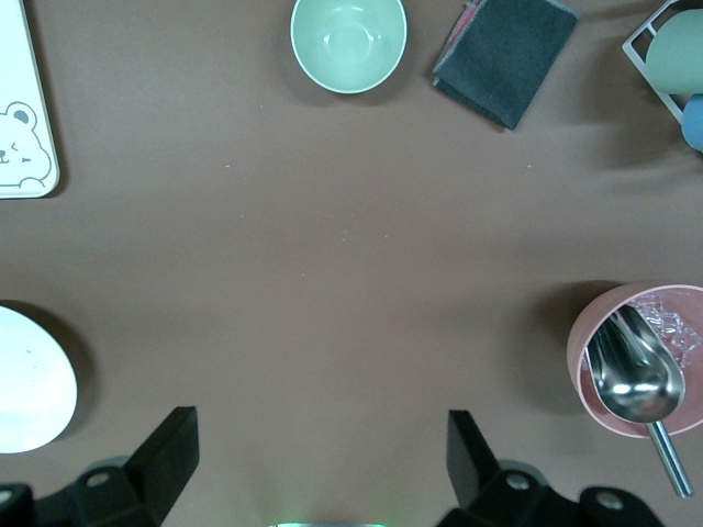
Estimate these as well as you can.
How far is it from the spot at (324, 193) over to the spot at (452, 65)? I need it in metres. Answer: Around 0.203 metres.
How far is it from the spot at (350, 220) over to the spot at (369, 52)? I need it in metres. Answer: Around 0.191 metres.
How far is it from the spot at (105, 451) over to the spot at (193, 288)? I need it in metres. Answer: Around 0.298 metres.
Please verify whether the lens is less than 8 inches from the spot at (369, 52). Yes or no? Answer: No
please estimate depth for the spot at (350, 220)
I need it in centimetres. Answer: Estimated at 52.9 centimetres.
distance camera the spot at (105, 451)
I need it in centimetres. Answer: Estimated at 61.9 centimetres.
